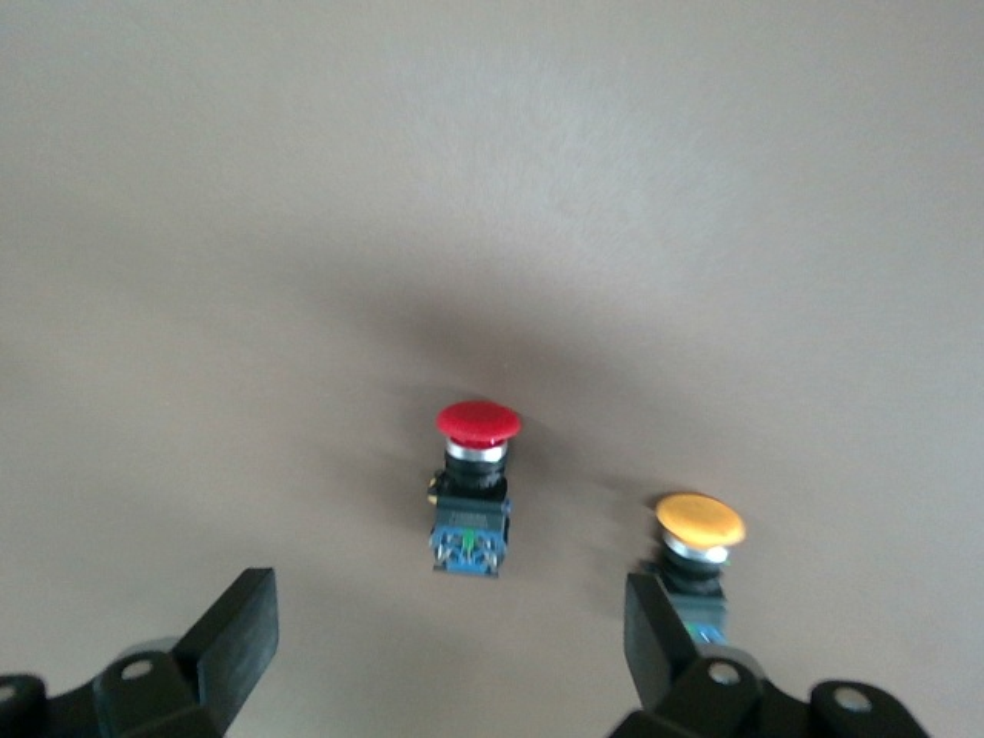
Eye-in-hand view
2 centimeters wide hole, the orange-yellow cap pass or not

No

